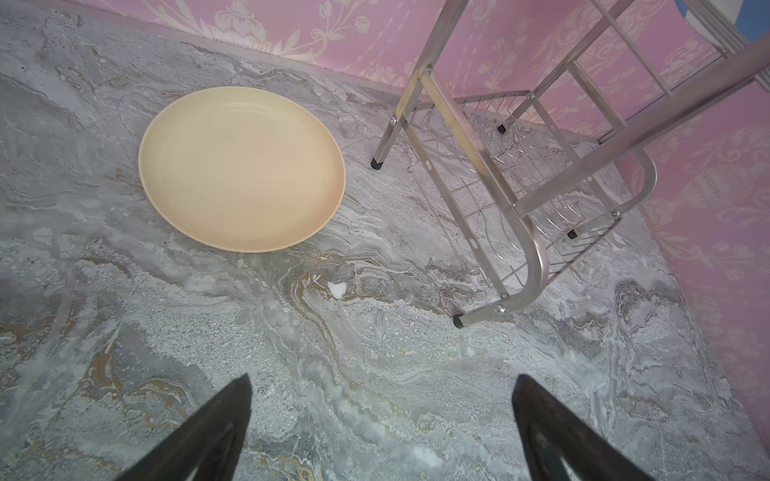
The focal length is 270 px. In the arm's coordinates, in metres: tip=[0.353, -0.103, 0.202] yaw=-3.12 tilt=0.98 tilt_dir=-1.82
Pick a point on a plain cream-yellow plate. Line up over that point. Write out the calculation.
Plain cream-yellow plate: at (242, 167)
Going straight down, the gripper lands at: (304, 386)
Error right in the picture ~ -0.095 m
Error up in the picture ~ 0.209 m
Picture right, in the arm's axes = (cos(yaw), sin(yaw)) = (cos(-3.12), sin(-3.12)) = (-1.000, -0.022)
Picture up, in the arm's axes = (-sin(yaw), cos(yaw)) = (0.022, -1.000)
Move = error right * picture right + error up * picture up = -0.095 * (-1.000, -0.022) + 0.209 * (0.022, -1.000) = (0.100, -0.207) m
Goal = tip + move = (0.353, -0.103) + (0.100, -0.207) = (0.453, -0.310) m
Distance to move = sqrt(0.100**2 + (-0.207)**2) = 0.230 m
Lined up already (within 0.02 m)? 0.230 >= 0.02, so no
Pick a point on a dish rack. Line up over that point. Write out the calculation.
Dish rack: at (506, 193)
Going straight down, the gripper lands at: (304, 386)
Error right in the picture ~ 0.131 m
Error up in the picture ~ 0.135 m
Picture right, in the arm's axes = (cos(yaw), sin(yaw)) = (cos(-3.12), sin(-3.12)) = (-1.000, -0.022)
Picture up, in the arm's axes = (-sin(yaw), cos(yaw)) = (0.022, -1.000)
Move = error right * picture right + error up * picture up = 0.131 * (-1.000, -0.022) + 0.135 * (0.022, -1.000) = (-0.128, -0.138) m
Goal = tip + move = (0.353, -0.103) + (-0.128, -0.138) = (0.225, -0.241) m
Distance to move = sqrt((-0.128)**2 + (-0.138)**2) = 0.188 m
Lined up already (within 0.02 m)? 0.188 >= 0.02, so no
